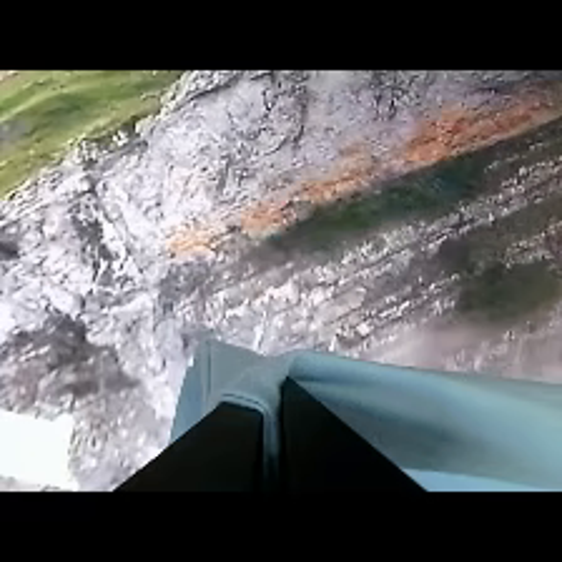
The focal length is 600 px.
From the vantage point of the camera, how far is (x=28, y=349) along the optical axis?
280 mm

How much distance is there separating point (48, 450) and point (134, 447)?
0.128 feet

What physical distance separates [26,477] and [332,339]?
0.521ft

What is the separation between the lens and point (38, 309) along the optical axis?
0.922 feet

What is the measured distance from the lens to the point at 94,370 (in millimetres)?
286

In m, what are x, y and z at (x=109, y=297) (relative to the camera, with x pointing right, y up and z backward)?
(-0.073, -0.003, -0.288)

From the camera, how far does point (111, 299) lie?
28.8cm

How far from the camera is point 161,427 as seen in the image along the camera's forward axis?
29.1 centimetres

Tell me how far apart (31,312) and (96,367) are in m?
0.040

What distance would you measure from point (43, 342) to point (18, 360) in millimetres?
14

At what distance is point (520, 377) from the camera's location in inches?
12.90

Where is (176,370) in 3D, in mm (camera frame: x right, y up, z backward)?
(-41, -39, -293)

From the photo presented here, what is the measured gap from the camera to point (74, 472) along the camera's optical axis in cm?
28.2

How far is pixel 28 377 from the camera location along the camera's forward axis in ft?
0.919

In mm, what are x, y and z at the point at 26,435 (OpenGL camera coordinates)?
(-108, -66, -275)

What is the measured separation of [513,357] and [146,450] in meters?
0.199

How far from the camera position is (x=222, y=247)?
0.299 metres
